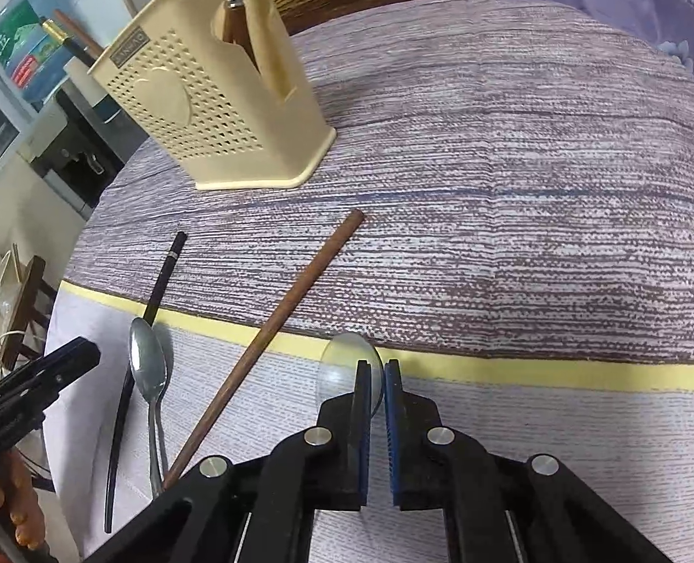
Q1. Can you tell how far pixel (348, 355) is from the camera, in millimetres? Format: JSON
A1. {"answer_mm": 133}

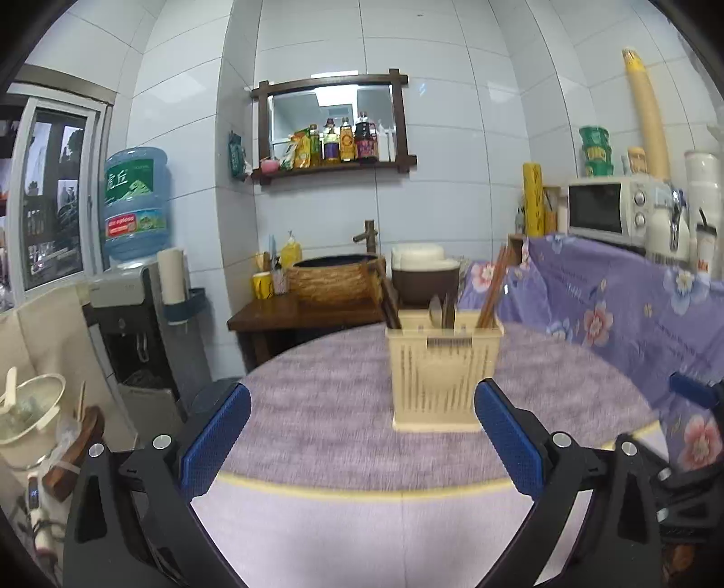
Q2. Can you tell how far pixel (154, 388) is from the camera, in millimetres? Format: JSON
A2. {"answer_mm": 730}

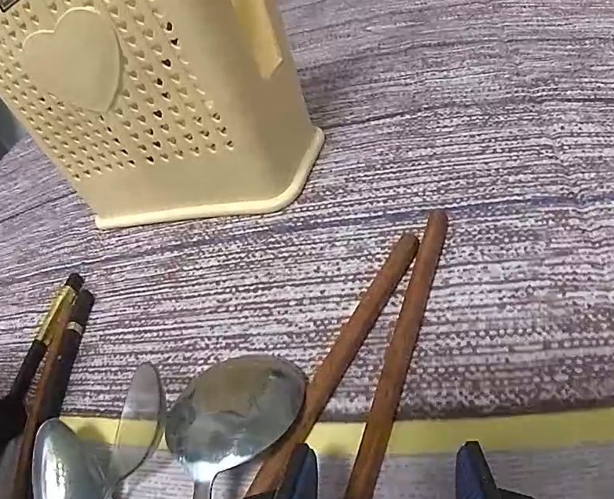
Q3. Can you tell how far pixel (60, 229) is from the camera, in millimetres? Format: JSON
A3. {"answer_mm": 286}

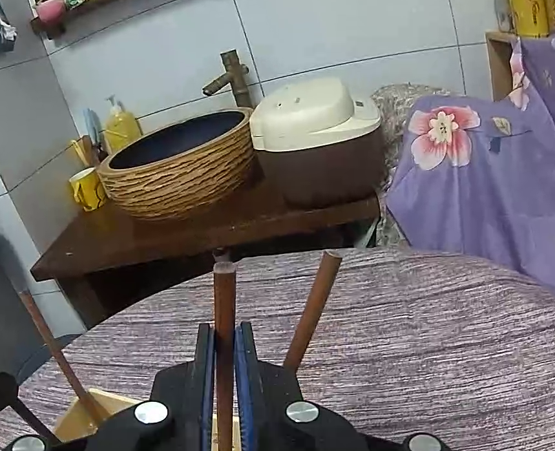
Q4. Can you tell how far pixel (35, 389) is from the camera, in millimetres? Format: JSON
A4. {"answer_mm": 444}

